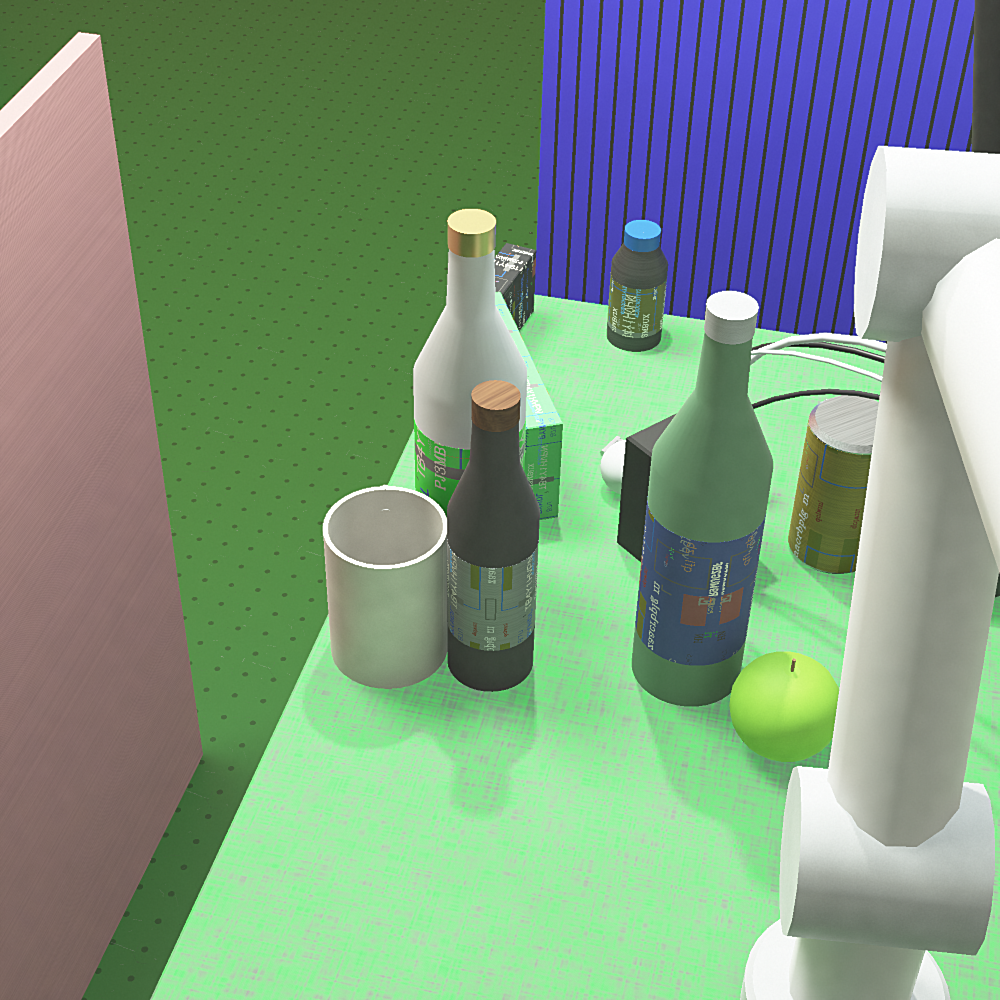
Operator: Report the depth value at the bottle seen at (637, 289). (Unit: m) No need to be exact.
Robot: 1.4
Operator: Tell me if the mug seen at (388, 601) is beyond 0.5 m from the camera.
Robot: Yes
Operator: What is the direct line distance between the bottle seen at (637, 289) and the mug seen at (388, 601)? (Unit: m) No need to be exact.
Robot: 0.4
Operator: Okay, the point at (842, 560) versus the point at (659, 285): which one's closer to the camera?
Robot: point at (842, 560)
Operator: How far off is the point at (575, 22) from whoever took this picture? (Unit: m) No need to be exact.
Robot: 1.7
Operator: Does the point at (399, 822) appear closer to the camera than the point at (801, 420) in this picture?
Robot: Yes
Operator: If I'm looking through this camera, how far away is the point at (477, 791)? (Unit: m) No need to be exact.
Robot: 1.1
Operator: What's the distance to the point at (423, 527) from the camera position? (Unit: m) No need to be exact.
Robot: 1.2
